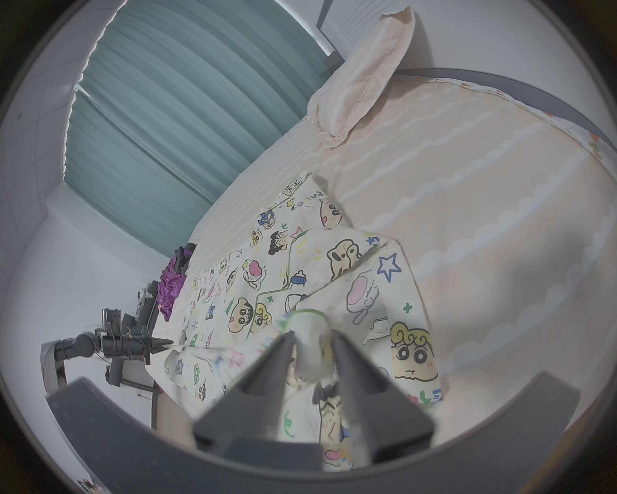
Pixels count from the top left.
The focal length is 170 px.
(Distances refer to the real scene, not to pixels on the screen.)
Please estimate how far the spot at pixel 236,302 lies from the spot at pixel 300,129.
Answer:
836 millimetres
What's the spatial distance between the spot at pixel 264,279 and the spot at pixel 396,315?
Answer:
195 millimetres
So how far away from us is the spot at pixel 396,315 in this picture?
Answer:
117 millimetres
Judging by depth only, is the spot at pixel 269,247 nearer to the viewer than the spot at pixel 392,175? (Y/N)
Answer:
N
From this vantage point, how far off is the spot at pixel 300,129?
Answer:
728 millimetres
